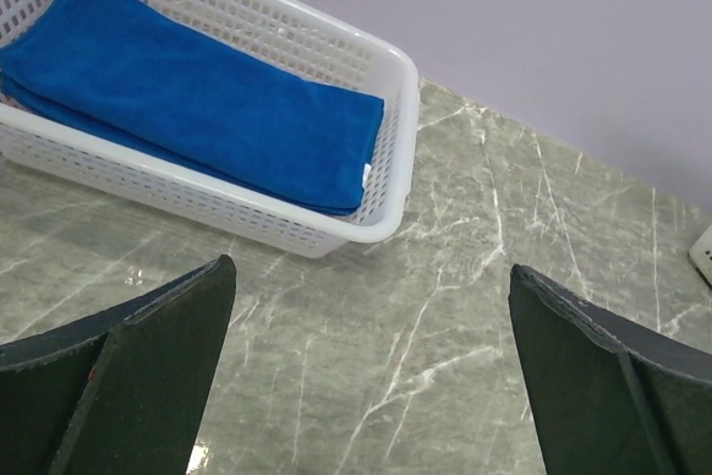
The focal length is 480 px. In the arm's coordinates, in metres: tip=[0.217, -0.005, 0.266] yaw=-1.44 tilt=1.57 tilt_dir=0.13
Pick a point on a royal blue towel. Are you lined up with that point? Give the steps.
Royal blue towel: pixel (104, 66)
Spot straight below the gripper: (229, 453)
Offset right in the picture ≈ -0.177 m
Offset up in the picture ≈ 0.266 m
Picture right, in the arm's axes = (cos(yaw), sin(yaw)) = (cos(-1.44), sin(-1.44)) = (0.130, -0.991)
Picture up, in the arm's axes = (-sin(yaw), cos(yaw)) = (0.991, 0.130)
Move = offset right × picture right + offset up × picture up = -0.177 × (0.130, -0.991) + 0.266 × (0.991, 0.130) = (0.241, 0.210) m
Target = tip + move = (0.217, -0.005) + (0.241, 0.210) = (0.458, 0.205) m
Distance to move = √(0.241² + 0.210²) = 0.320 m
Lined up (within 0.02 m)? 0.320 ≥ 0.02, so no
